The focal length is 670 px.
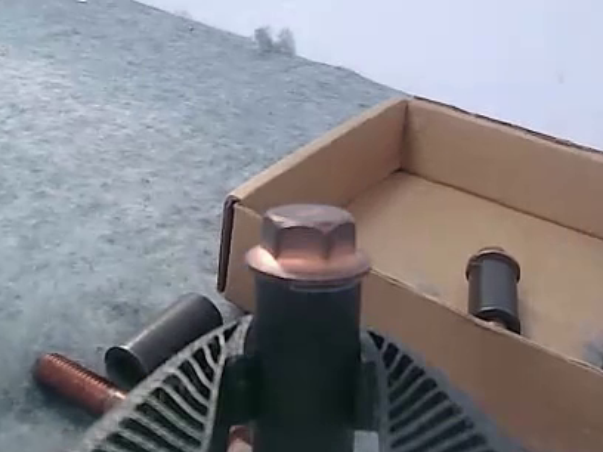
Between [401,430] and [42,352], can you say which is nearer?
[401,430]

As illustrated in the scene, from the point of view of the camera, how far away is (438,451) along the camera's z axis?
9.2 centimetres

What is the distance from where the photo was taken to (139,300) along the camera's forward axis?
255 mm

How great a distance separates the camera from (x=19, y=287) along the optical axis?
257mm

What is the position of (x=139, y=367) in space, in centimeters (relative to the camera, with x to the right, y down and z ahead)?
(-5.0, 4.4, 21.3)

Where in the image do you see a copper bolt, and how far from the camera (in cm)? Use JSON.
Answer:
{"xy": [309, 238], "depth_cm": 11.2}

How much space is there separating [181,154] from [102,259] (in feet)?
0.32

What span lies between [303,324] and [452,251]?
20.0cm

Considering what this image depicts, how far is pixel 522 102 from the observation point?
451mm

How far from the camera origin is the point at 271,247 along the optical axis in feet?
0.38

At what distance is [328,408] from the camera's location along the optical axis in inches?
4.68

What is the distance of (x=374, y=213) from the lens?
0.32 meters

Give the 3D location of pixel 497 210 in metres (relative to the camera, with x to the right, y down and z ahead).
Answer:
(0.099, -0.008, 0.334)

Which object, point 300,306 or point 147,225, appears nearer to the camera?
point 300,306

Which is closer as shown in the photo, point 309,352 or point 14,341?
point 309,352

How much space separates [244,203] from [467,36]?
279 millimetres

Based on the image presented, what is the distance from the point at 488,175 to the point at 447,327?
0.15 meters

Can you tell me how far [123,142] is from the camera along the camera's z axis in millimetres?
360
